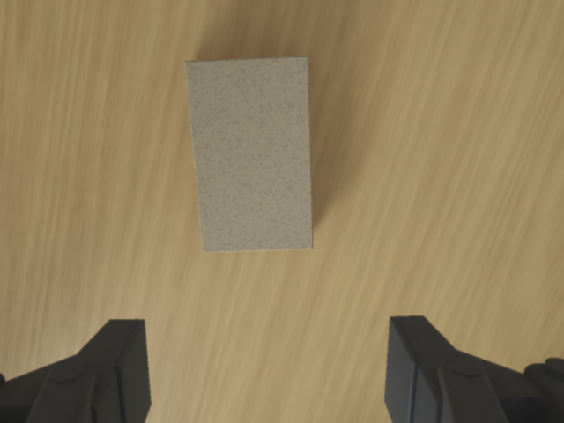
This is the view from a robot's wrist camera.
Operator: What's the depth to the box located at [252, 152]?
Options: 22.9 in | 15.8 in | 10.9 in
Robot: 10.9 in
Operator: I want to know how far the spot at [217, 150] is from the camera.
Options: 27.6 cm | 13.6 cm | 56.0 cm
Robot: 27.6 cm
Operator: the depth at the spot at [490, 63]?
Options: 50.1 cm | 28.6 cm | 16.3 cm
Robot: 28.6 cm
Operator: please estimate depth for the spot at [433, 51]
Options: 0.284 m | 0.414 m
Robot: 0.284 m
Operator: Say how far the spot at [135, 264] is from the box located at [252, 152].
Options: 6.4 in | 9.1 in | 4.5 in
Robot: 4.5 in
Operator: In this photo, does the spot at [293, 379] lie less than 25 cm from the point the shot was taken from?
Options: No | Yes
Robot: No
